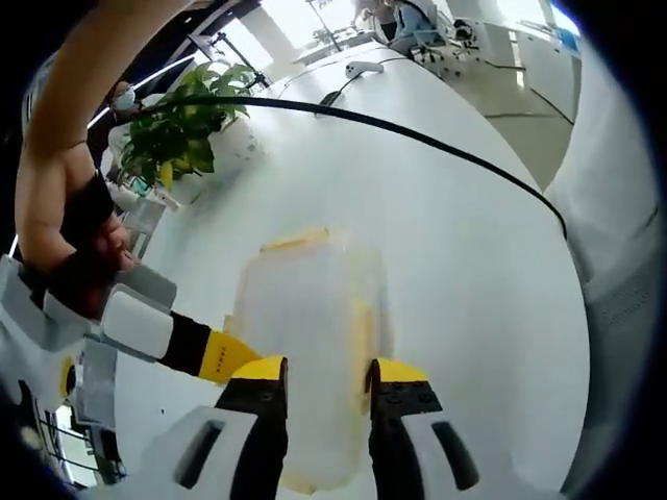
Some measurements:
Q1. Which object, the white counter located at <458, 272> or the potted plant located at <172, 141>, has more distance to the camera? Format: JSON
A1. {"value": "potted plant"}

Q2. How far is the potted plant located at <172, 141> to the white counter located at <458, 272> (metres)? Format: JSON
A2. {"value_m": 0.545}

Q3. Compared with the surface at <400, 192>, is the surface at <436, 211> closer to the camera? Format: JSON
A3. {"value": true}

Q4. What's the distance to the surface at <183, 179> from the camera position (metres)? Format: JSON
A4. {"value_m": 0.533}

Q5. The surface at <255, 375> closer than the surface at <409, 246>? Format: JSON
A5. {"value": true}

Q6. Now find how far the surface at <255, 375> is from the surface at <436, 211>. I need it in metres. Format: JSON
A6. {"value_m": 0.209}

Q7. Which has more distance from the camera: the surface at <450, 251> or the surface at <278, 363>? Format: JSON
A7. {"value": "surface at <450, 251>"}

